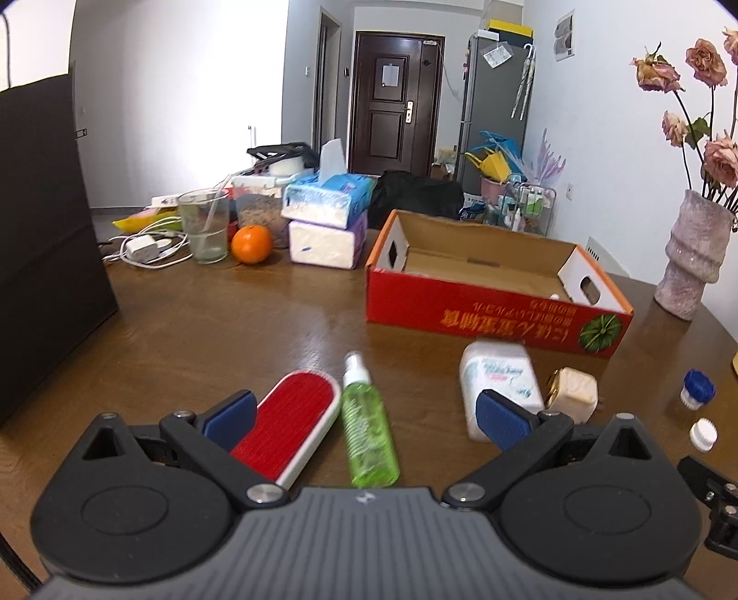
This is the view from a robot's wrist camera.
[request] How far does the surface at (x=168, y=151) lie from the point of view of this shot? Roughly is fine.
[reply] 257 centimetres
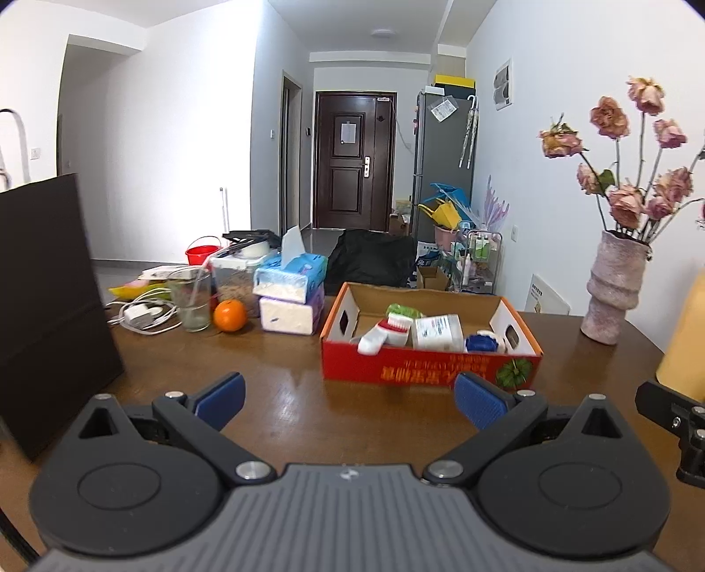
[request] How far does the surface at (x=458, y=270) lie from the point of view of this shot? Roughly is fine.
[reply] 222 centimetres
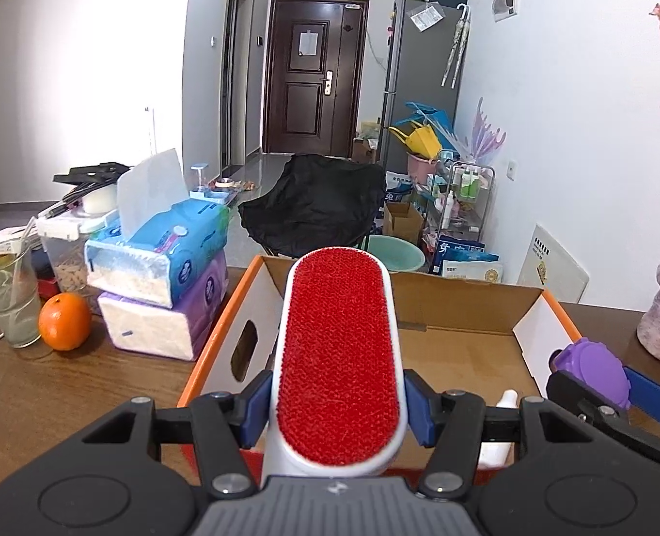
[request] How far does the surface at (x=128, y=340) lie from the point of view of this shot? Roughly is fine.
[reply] 31 centimetres
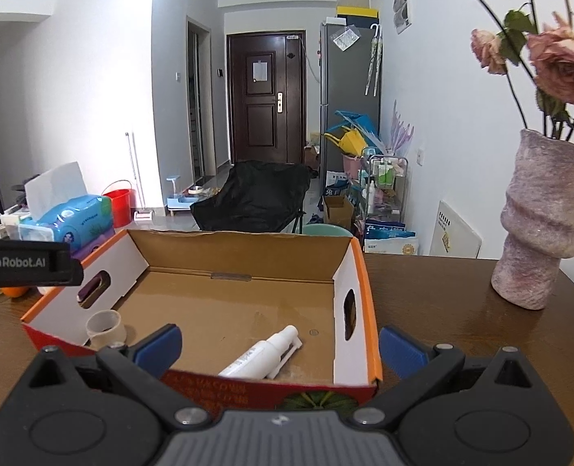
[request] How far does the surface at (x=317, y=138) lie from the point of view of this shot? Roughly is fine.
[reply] 411 centimetres
